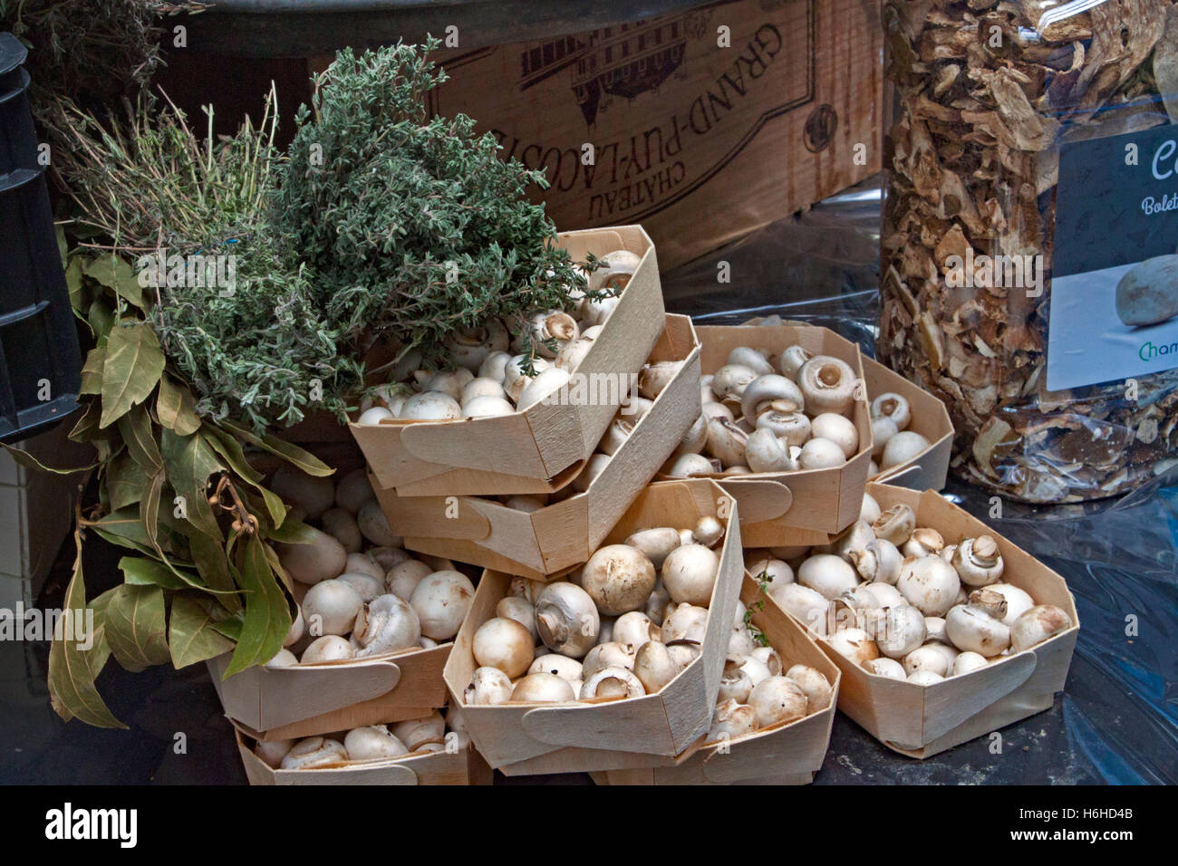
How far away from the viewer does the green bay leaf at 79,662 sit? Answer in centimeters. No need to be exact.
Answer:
93 centimeters.
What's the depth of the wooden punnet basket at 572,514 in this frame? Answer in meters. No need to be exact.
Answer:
0.96 meters.
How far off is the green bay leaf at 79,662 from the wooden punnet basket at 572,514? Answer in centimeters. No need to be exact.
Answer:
28 centimeters.
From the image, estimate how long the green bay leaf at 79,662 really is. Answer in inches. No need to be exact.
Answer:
4 inches.
